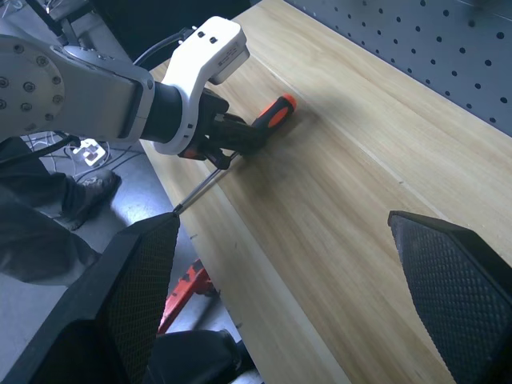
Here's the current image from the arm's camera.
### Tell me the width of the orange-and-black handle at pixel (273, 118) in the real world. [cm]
2.5cm

